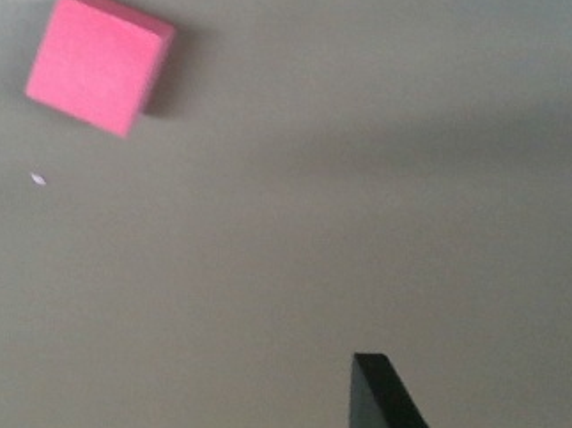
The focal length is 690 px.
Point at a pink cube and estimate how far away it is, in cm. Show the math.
Location: (103, 50)
Endpoints: (43, 37), (152, 83)
Size in pixels = √((152 − 43)² + (83 − 37)²) = 118 px
Real size ≈ 6.4 cm
Depth = focal length × real size ÷ size in pixels = 690 × 6.4 ÷ 118 = 37.4 cm
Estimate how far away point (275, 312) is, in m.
0.460
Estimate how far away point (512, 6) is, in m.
0.408
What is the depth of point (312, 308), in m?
0.458
